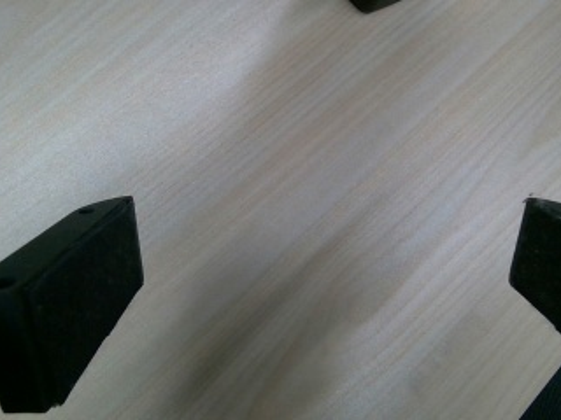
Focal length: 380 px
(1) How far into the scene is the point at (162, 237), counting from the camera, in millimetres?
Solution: Seen from the camera, the point at (162, 237) lies at a depth of 134 mm.
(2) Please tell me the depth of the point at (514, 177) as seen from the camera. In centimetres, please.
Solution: The camera is separated from the point at (514, 177) by 15.1 cm.
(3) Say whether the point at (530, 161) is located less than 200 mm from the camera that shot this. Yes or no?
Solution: Yes.
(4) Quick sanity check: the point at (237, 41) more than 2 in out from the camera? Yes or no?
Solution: Yes.
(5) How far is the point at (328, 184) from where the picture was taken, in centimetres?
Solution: Along the camera's viewing axis, the point at (328, 184) is 14.2 cm out.
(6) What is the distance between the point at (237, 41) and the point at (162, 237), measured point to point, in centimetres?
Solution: As the crow flies, the point at (237, 41) to the point at (162, 237) is 7.9 cm.
